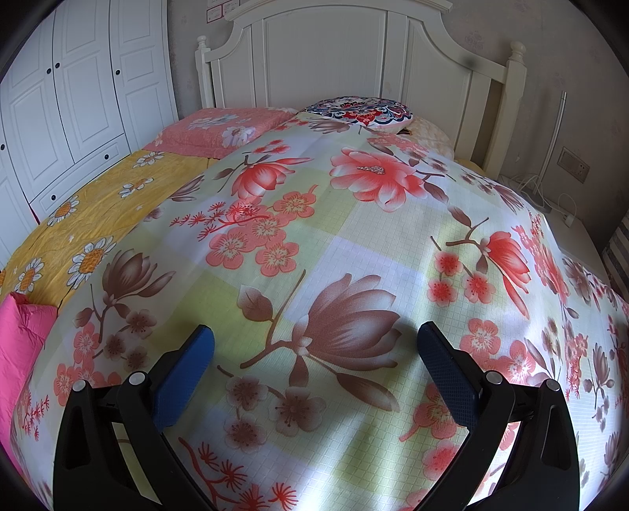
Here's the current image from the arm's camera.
[INFO] nearer to lens (the large floral sheet at <354, 244> / the pink pillow at <220, 130>): The large floral sheet.
[INFO] farther one between point <282, 110> and the round patterned cushion at <358, 110>: Point <282, 110>.
[INFO] point <168, 317> depth value: 0.105 metres.
[INFO] point <267, 80> distance from viewpoint: 0.897 metres.
[INFO] camera range to point <238, 391>: 0.083 metres.
